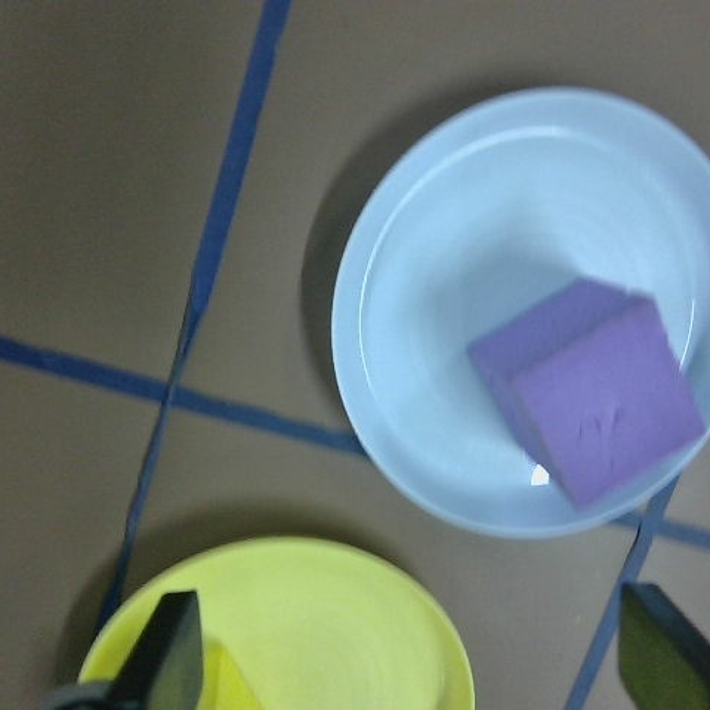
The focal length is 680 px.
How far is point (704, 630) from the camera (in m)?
0.363
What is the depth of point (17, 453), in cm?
30.0
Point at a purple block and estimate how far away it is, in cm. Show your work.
Position in the image: (582, 373)
Opposite edges: (543, 301), (644, 469)
Span in the image = √((644 − 543)² + (469 − 301)²) = 196 px
Physical span ≈ 8.2 cm
Depth = focal length × physical span / span in the image = 680 × 8.2 / 196 = 28.4 cm
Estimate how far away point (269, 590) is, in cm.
32.9
